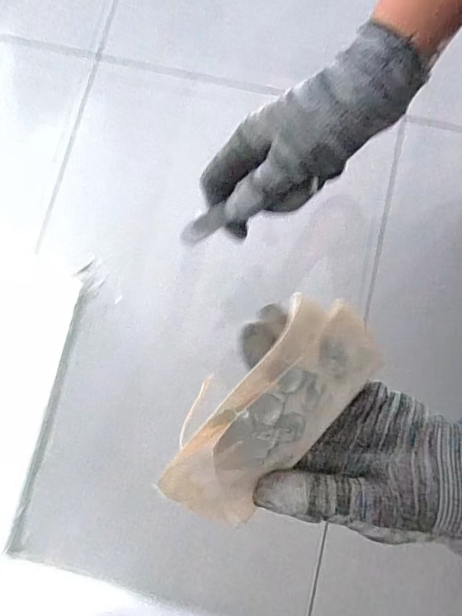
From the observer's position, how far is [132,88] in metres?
0.61

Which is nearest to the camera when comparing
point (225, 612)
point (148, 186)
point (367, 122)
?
point (367, 122)

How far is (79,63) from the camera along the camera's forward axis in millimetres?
610

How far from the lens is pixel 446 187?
60.8 centimetres

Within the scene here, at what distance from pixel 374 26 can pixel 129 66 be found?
450mm

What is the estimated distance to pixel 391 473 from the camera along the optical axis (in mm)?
235

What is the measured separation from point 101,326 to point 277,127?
1.183 ft

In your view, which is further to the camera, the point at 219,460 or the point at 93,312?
the point at 93,312

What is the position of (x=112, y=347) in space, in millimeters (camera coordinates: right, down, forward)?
(-138, 45, 556)

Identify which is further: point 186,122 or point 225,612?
point 186,122

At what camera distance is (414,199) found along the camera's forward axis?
2.023 ft

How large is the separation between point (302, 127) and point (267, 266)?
12.73 inches

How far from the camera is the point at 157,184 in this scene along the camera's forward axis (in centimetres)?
60.2

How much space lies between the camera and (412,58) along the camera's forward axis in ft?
0.80

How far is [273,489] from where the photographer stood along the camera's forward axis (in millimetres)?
237

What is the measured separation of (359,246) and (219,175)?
0.31m

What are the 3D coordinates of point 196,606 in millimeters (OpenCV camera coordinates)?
(-36, 306, 500)

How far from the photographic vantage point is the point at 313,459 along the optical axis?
257 millimetres

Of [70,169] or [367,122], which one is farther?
[70,169]

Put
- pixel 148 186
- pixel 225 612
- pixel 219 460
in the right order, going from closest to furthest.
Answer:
pixel 219 460 → pixel 225 612 → pixel 148 186

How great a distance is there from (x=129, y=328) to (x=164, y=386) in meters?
0.08

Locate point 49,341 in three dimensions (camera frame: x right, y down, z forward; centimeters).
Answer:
(-21.1, 3.9, 55.4)

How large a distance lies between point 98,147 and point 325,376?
0.49m
